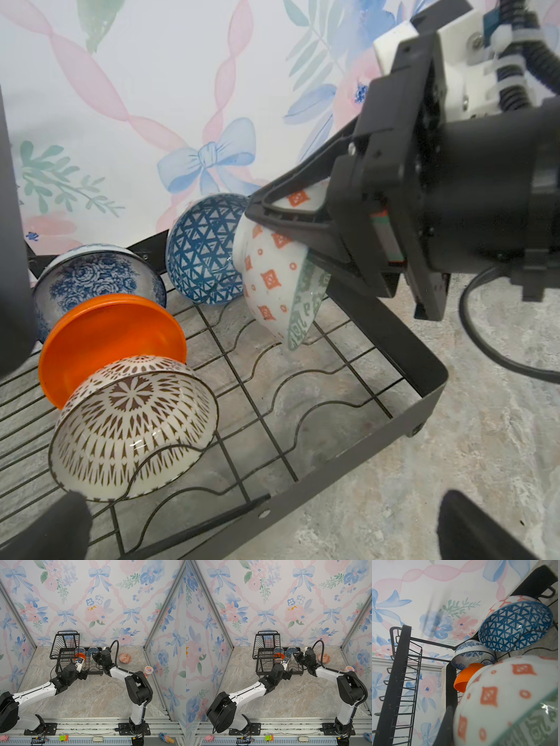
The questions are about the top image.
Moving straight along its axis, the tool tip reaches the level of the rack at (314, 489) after 4.3 inches.
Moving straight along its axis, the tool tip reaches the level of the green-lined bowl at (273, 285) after 4.7 inches.
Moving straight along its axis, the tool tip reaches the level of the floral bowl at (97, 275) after 11.1 inches.
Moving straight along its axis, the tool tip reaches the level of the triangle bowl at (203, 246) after 13.1 inches.
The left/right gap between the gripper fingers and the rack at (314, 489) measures 1.5 inches right.
